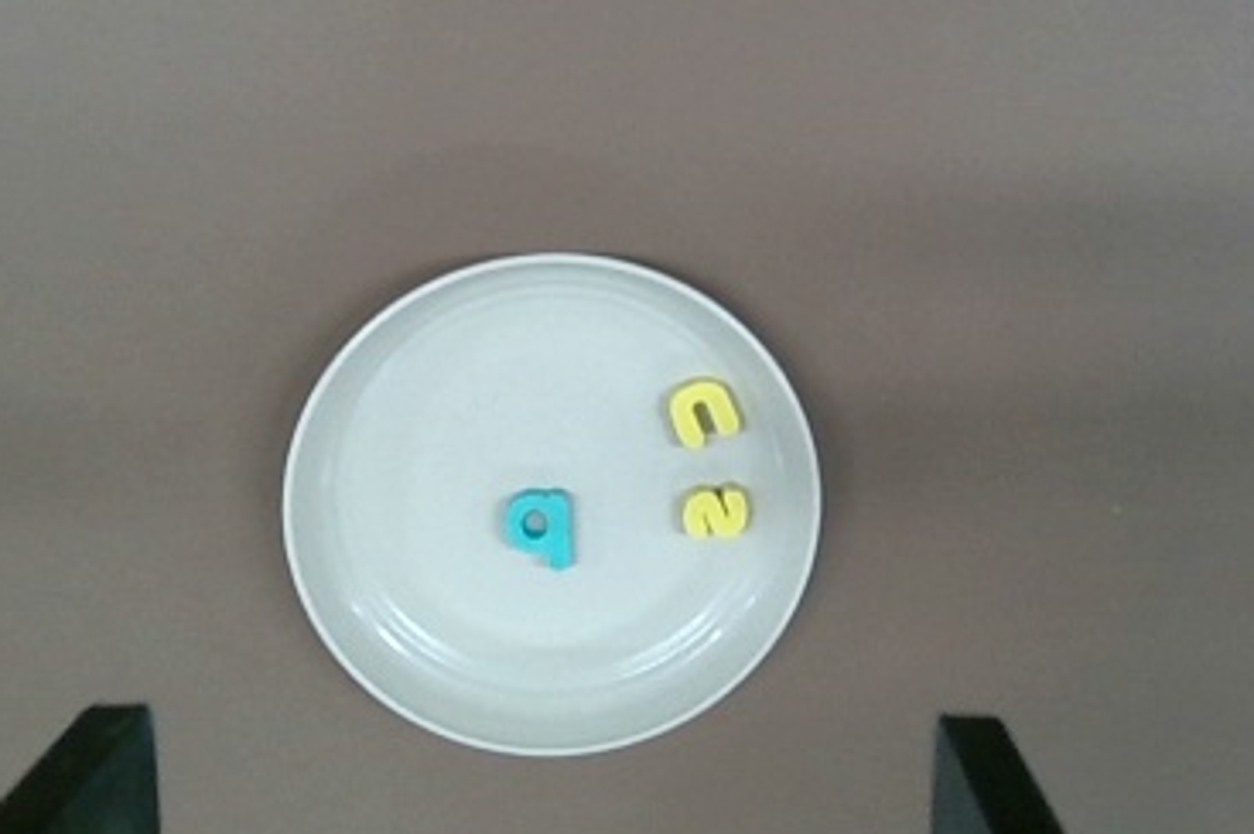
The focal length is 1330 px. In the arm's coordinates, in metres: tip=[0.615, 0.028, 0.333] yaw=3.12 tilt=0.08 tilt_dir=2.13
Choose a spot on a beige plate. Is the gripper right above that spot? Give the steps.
Beige plate: pixel (401, 616)
Going straight down, the gripper lands at: (563, 268)
Gap right in the picture ≈ -0.067 m
Gap up in the picture ≈ -0.139 m
Picture right, in the arm's axes = (cos(yaw), sin(yaw)) = (cos(3.12), sin(3.12)) = (-1.000, 0.022)
Picture up, in the arm's axes = (-sin(yaw), cos(yaw)) = (-0.022, -1.000)
Move = gap right · picture right + gap up · picture up = -0.067 · (-1.000, 0.022) + (-0.139) · (-0.022, -1.000) = (0.070, 0.138) m
New position = tip + move = (0.615, 0.028) + (0.070, 0.138) = (0.685, 0.166) m
Distance to move = √(0.070² + 0.138²) = 0.155 m
Lined up (within 0.02 m)? 0.155 ≥ 0.02, so no
